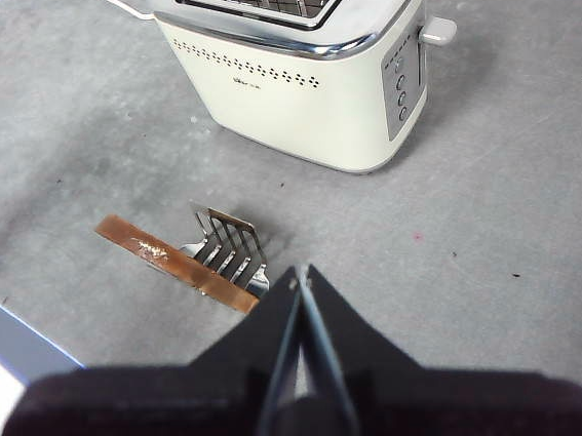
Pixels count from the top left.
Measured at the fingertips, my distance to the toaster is 275 mm.
